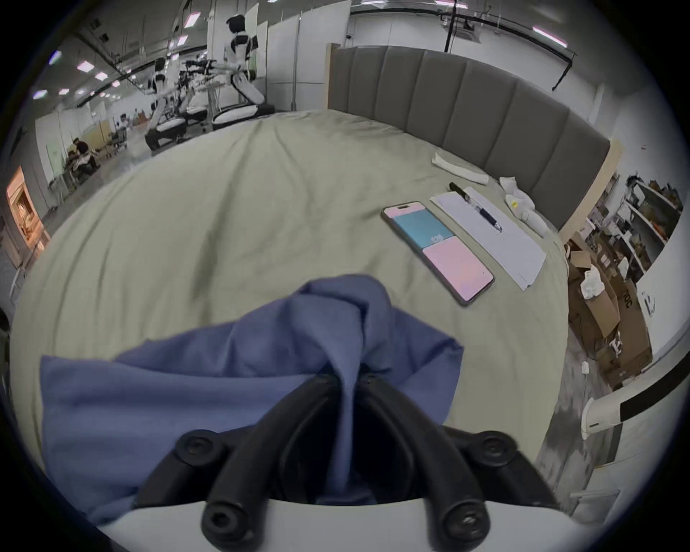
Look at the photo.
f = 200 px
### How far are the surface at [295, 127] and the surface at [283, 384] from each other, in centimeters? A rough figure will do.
70 centimeters

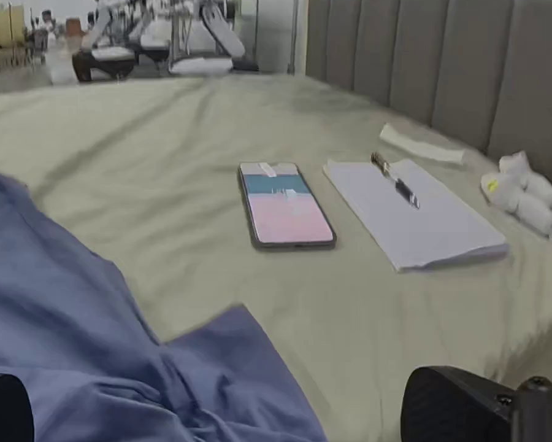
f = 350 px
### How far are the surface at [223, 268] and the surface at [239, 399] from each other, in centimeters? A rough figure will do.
13 centimeters

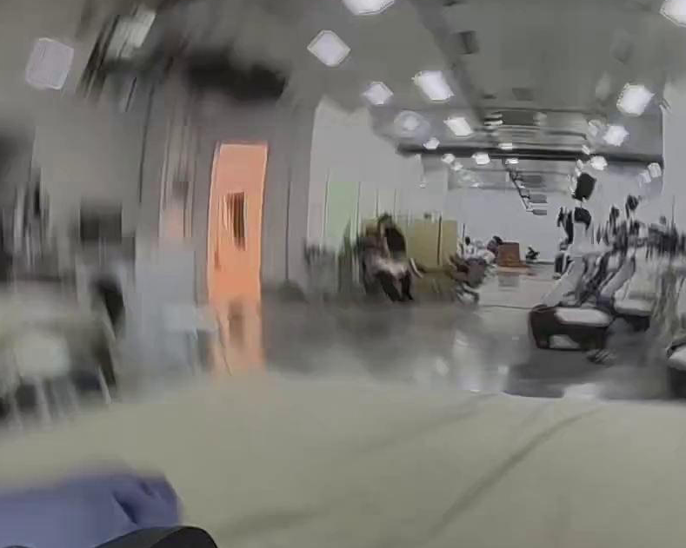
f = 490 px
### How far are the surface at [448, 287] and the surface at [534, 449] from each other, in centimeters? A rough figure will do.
529 centimeters

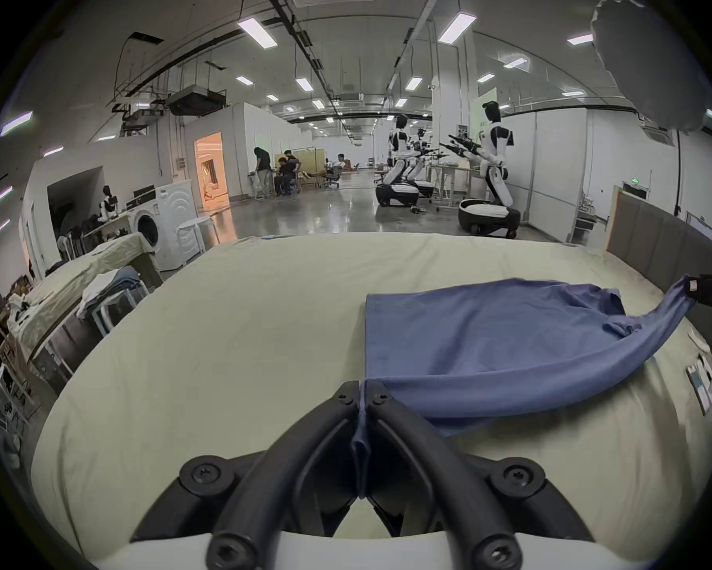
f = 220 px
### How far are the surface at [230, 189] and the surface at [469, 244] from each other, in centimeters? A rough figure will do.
756 centimeters

